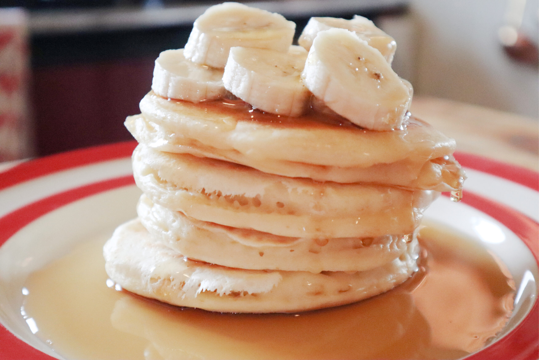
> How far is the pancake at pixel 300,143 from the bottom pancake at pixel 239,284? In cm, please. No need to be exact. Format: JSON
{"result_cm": 5}
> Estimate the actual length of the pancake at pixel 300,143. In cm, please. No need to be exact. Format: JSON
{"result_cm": 10}
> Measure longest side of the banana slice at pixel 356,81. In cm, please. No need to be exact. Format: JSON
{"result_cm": 3}
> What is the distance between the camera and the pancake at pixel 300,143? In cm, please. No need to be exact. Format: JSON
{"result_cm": 24}
